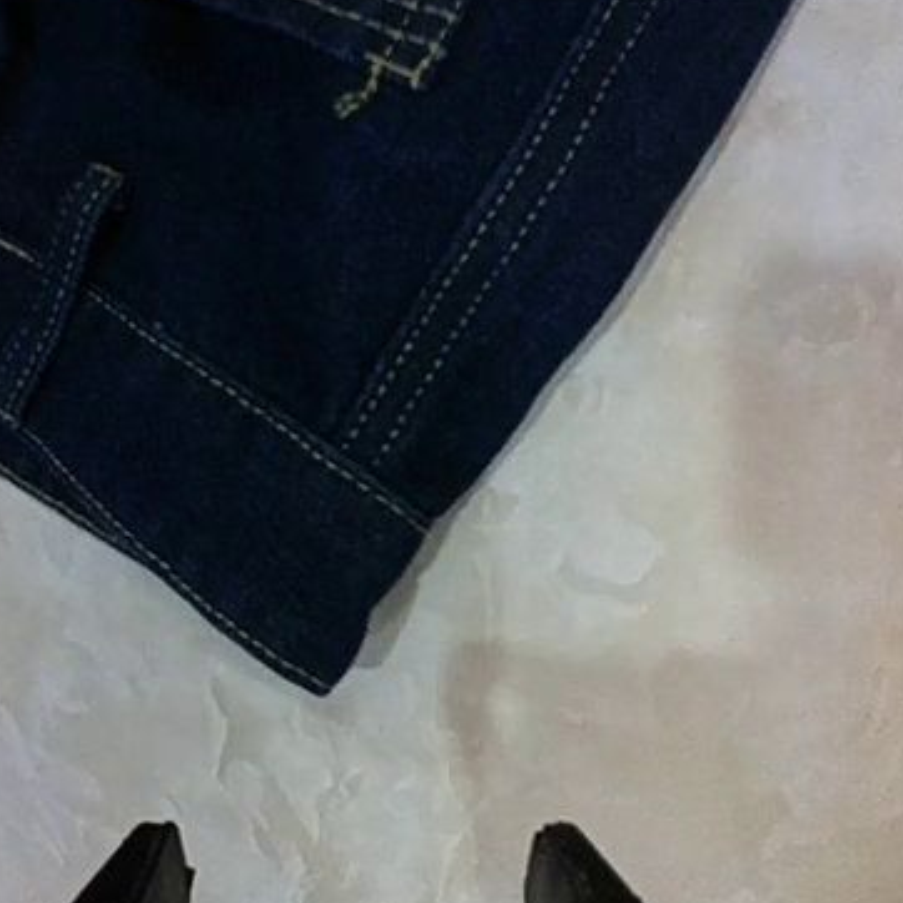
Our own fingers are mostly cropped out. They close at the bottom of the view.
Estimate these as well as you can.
Depth-wise, along the approach, the navy garment at (205, 178) lies in front of the fingers by 11 cm.
Relative to my fingers, the navy garment at (205, 178) is on my left.
On the wrist cam picture, the navy garment at (205, 178) is away from where the fingers aim, vertically, by 6 cm up.
